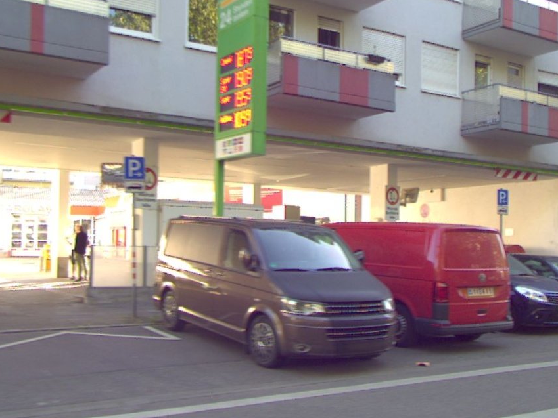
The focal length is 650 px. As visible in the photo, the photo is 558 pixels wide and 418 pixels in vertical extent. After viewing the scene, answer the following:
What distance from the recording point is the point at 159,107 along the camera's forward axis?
576 inches

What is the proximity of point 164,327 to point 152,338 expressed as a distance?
1091 mm

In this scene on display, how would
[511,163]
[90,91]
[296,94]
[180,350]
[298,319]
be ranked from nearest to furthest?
1. [298,319]
2. [180,350]
3. [90,91]
4. [296,94]
5. [511,163]

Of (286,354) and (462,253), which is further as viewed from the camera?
(462,253)

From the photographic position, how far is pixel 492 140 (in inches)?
829

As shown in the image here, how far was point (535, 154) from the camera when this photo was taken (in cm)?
2221

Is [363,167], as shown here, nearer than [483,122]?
No

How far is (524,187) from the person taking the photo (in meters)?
24.2

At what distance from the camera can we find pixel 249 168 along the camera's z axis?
23.0 m

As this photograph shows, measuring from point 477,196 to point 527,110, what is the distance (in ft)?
21.9

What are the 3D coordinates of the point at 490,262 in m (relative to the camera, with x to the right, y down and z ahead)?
(3.34, 0.82, 10.44)

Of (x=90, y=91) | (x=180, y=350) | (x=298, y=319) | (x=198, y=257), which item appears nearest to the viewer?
(x=298, y=319)

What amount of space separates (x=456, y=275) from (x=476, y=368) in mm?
2033

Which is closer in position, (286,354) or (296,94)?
(286,354)

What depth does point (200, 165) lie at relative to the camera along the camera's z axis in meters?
21.8

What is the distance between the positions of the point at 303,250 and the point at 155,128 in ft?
20.4

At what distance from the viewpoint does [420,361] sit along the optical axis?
28.1ft

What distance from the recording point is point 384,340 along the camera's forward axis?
27.3 feet

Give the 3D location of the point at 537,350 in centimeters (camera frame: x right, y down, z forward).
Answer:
(381, 201, 972)

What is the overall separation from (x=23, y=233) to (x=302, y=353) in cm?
4817

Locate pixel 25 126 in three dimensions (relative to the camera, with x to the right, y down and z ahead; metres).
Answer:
(-5.87, -1.82, 14.75)

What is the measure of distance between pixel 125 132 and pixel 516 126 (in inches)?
445

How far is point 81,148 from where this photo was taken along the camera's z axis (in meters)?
18.2
